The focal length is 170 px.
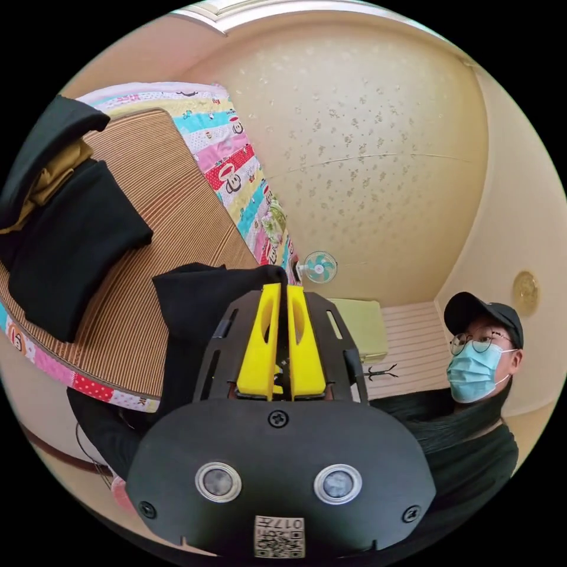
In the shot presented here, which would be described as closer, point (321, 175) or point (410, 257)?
point (321, 175)

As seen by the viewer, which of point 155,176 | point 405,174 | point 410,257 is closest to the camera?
point 155,176

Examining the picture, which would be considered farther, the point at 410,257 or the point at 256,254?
the point at 410,257

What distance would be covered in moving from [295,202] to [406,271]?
79.42 inches

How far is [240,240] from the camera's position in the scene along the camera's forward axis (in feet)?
3.23

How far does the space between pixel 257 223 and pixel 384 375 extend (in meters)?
2.92

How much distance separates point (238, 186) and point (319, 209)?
976 mm

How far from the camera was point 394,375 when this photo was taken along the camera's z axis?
2.25m

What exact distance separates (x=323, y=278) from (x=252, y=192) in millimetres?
1252

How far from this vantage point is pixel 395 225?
1.66m

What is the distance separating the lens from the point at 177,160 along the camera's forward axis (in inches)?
19.58

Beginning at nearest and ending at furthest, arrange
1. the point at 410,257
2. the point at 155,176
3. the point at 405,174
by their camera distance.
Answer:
1. the point at 155,176
2. the point at 405,174
3. the point at 410,257

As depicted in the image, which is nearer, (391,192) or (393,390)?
(391,192)

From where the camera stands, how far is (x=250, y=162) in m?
1.13

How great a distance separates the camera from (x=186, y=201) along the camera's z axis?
1.905ft

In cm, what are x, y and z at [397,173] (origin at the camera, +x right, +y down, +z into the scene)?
(107.6, -112.5, 118.8)

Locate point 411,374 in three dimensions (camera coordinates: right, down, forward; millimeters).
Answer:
(2137, 1461, 2166)

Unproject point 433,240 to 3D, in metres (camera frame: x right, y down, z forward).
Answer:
(1.996, -0.656, 1.693)

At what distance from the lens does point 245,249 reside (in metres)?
1.03

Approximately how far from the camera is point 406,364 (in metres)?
2.29

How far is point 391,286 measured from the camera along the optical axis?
2.54 metres

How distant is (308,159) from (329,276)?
128.8cm

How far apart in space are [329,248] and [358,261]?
478mm
